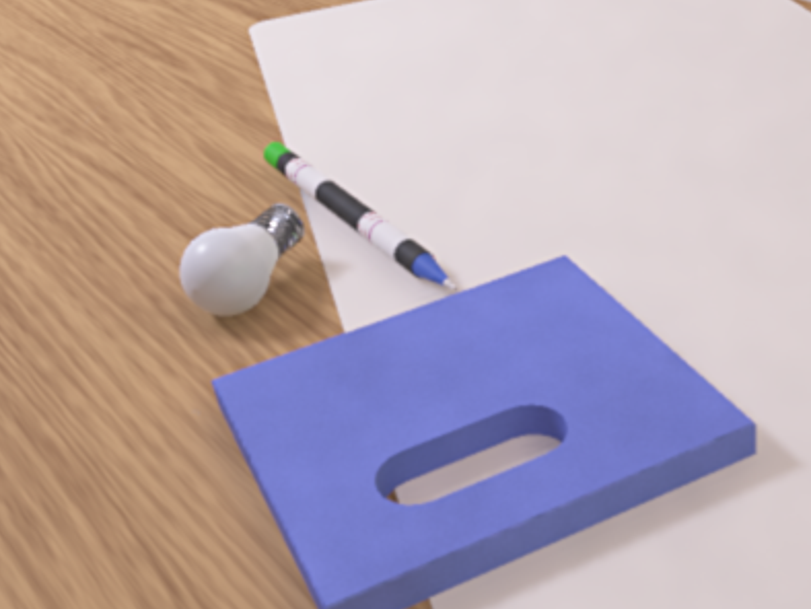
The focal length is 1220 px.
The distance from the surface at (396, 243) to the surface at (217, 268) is 0.053 m.
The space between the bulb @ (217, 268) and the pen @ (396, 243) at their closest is 0.017 m.
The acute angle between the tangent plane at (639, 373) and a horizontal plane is 0°.
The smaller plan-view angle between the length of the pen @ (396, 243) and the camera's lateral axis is 60°.
